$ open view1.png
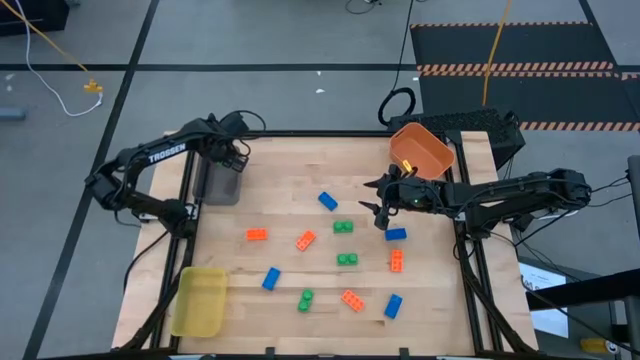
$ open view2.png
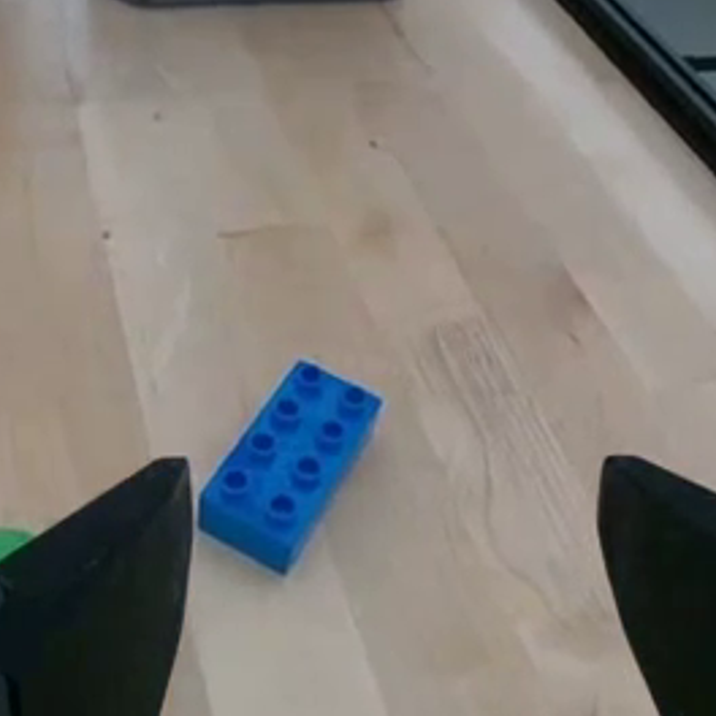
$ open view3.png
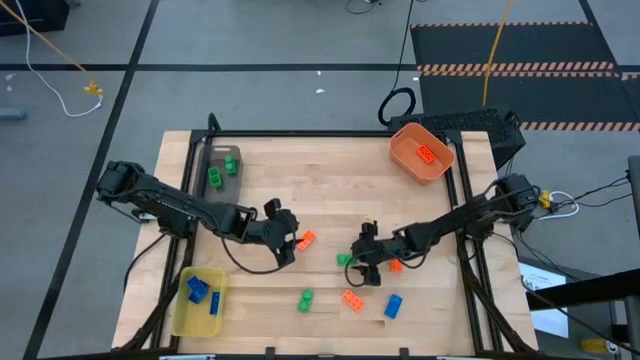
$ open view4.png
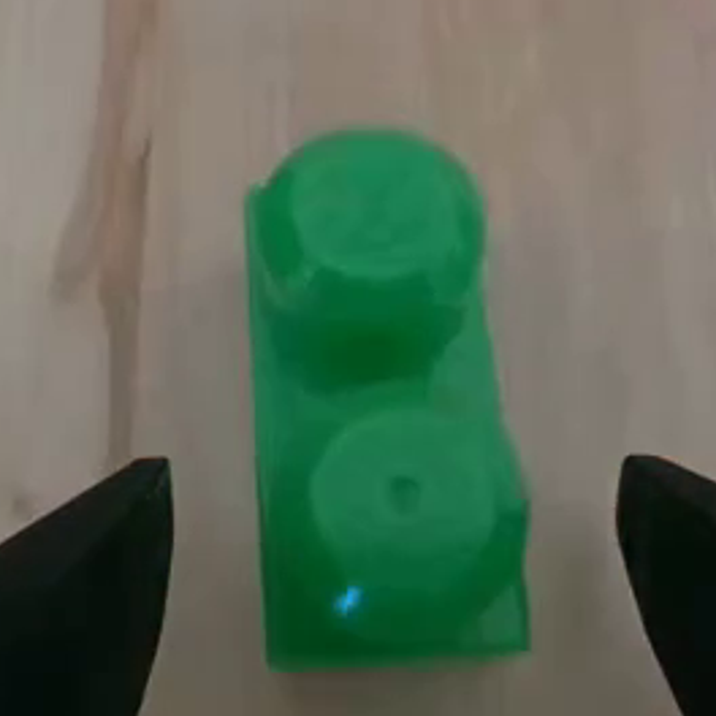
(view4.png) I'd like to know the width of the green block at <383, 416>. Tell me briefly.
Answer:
It's about 0.030 m across.
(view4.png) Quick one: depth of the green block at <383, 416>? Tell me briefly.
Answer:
Close to 0.090 m.
